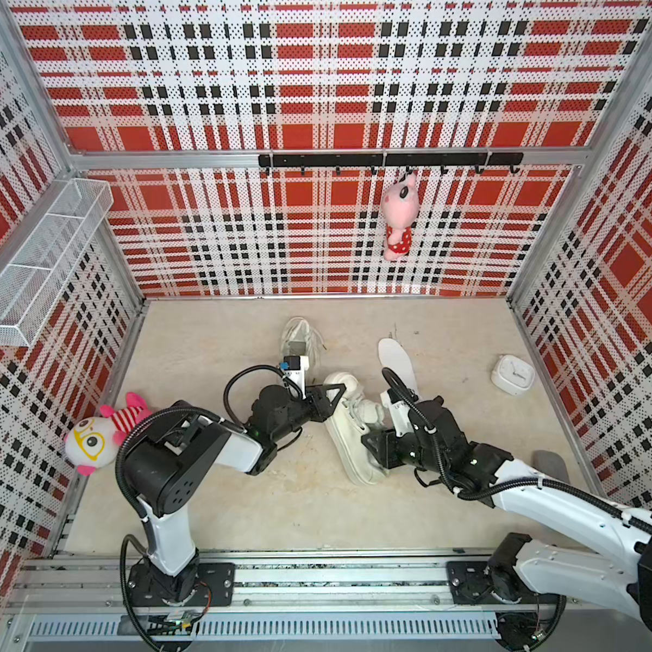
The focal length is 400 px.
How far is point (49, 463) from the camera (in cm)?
86.0
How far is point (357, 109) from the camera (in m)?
0.849
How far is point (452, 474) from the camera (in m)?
0.611
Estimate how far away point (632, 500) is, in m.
0.830
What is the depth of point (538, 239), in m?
1.101
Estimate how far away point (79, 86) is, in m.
0.812
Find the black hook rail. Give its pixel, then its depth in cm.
(370, 159), 90.2 cm
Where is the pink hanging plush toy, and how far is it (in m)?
(399, 204), 0.914 m
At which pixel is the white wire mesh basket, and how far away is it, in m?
(12, 309), 0.699 m
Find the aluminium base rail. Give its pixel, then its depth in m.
(275, 605), 0.741 m
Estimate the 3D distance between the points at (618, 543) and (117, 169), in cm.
114.3
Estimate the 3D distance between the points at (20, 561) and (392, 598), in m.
0.717
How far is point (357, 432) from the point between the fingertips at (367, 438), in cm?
2.5
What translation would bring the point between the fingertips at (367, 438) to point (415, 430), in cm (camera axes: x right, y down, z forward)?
5.2, -5.9, -18.1
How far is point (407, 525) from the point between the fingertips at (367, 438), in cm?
20.0
